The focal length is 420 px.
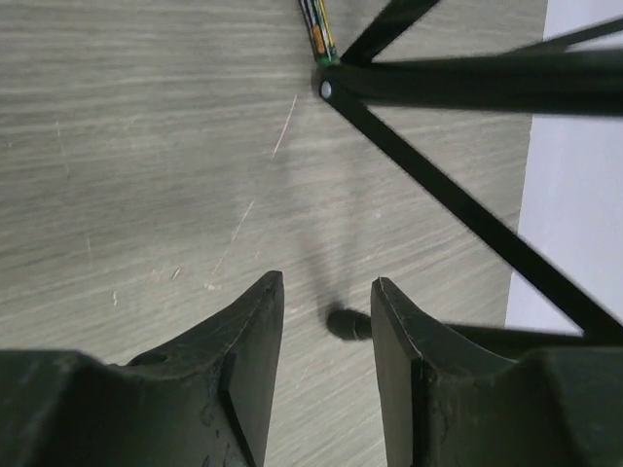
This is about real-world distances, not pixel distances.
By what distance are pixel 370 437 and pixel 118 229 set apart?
0.236m

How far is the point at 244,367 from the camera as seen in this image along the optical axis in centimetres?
8.4

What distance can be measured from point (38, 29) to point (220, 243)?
0.100 meters

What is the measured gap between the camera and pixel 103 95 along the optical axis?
151 mm

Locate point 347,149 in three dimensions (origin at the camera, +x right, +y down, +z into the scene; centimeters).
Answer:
(1.9, -4.5, 22.4)

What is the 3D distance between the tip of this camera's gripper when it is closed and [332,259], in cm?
8.8

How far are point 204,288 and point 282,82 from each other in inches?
3.94

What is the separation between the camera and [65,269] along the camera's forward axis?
158 millimetres

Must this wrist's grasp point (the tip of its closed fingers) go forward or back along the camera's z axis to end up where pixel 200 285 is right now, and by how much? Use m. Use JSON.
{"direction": "forward", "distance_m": 0.042}

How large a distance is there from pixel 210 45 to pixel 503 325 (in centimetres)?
36.0

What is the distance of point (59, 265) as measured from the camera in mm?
156

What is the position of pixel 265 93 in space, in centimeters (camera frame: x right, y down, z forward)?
(-2.0, -6.2, 18.8)

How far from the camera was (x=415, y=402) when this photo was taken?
0.218 feet

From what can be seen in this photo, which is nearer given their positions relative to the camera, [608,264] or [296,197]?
[296,197]

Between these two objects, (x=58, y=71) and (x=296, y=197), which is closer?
(x=58, y=71)

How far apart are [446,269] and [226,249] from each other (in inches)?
7.14

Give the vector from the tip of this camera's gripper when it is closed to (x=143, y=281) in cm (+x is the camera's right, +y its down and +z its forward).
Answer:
(-7.4, 0.2, 2.7)

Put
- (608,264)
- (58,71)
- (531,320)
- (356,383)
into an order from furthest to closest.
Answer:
(531,320) > (608,264) > (356,383) > (58,71)

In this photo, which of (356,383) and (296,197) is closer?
(296,197)

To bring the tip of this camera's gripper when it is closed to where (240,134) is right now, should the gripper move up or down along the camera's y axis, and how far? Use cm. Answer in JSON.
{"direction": "up", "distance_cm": 6.0}

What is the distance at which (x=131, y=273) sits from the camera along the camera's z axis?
172 millimetres

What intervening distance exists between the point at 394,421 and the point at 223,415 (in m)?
0.038

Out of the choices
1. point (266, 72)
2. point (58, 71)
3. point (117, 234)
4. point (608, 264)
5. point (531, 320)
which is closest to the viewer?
point (58, 71)

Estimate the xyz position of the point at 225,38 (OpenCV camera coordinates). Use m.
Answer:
(-0.035, -0.079, 0.171)

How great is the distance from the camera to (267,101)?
18.9 centimetres

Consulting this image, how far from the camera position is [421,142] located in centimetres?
25.9

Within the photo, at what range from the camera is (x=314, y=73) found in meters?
0.200
